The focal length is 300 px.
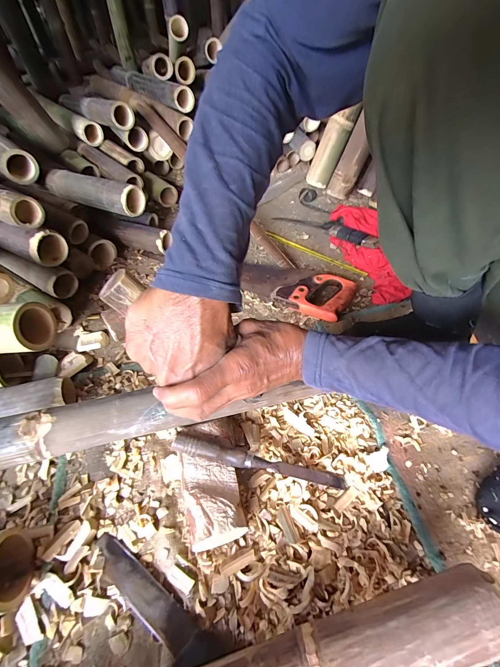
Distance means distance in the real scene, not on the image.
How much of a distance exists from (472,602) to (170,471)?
35.3 cm

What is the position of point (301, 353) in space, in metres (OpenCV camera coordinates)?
(0.053, 0.021, 0.304)

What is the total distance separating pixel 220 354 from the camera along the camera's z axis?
0.274m

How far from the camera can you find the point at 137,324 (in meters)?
0.261

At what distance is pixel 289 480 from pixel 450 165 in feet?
1.265

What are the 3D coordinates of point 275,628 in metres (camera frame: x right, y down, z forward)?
(0.028, 0.324, 0.321)

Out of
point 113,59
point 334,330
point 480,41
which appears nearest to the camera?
point 480,41

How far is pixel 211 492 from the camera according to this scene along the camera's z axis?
363 millimetres

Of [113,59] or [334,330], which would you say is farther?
[113,59]

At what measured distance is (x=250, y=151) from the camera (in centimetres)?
25.9

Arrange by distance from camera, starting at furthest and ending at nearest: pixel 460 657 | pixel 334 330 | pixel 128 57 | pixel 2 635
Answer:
pixel 128 57, pixel 334 330, pixel 2 635, pixel 460 657

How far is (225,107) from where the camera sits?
25.2 cm

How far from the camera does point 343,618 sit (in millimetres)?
277

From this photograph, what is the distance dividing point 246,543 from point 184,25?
1302 millimetres

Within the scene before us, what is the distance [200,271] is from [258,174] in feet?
0.357

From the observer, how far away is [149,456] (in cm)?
43.9

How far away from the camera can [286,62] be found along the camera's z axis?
0.250 metres

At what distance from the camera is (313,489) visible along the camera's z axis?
0.409 meters

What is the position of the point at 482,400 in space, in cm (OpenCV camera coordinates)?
(18.8, 5.5, 23.9)

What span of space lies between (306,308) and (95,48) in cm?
252.0

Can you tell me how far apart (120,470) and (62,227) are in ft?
1.538

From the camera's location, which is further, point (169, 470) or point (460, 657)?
point (169, 470)

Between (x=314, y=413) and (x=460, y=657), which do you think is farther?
(x=314, y=413)
